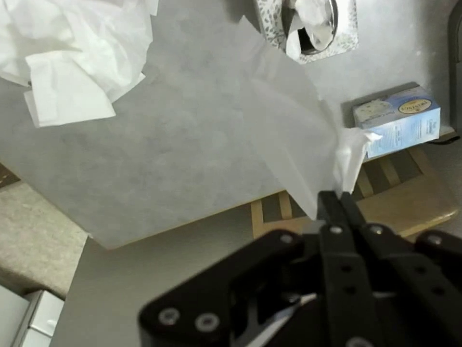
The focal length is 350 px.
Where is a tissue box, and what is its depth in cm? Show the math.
Pixel: (401, 116)
Edge pixels: (391, 95), (407, 147)
Size in the image = √((407 - 391)² + (147 - 95)²) = 54 px
Physical size ≈ 9.8 cm
Distance = focal length · physical size / size in the image = 350 · 9.8 / 54 = 63.5 cm
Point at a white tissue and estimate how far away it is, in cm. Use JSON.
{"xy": [69, 45], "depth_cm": 46.4}
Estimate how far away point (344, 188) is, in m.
0.166
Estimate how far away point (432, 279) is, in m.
0.094
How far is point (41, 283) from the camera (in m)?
2.351
